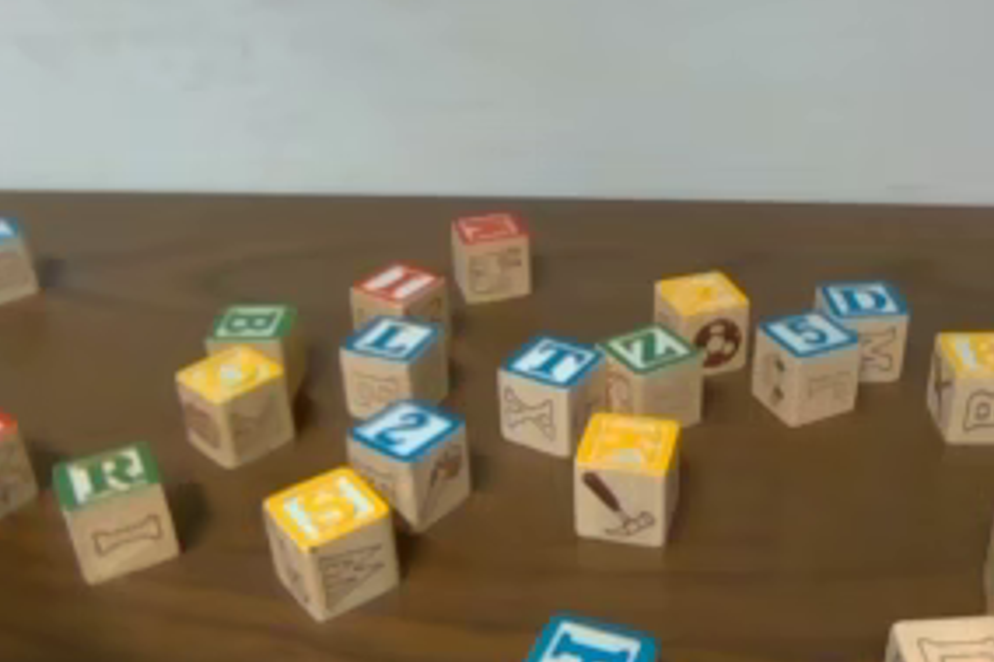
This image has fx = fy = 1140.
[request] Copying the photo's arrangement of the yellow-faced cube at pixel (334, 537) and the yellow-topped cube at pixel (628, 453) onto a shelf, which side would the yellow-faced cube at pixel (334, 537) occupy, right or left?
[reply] left
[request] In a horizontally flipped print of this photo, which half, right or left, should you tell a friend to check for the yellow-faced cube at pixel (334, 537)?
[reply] right
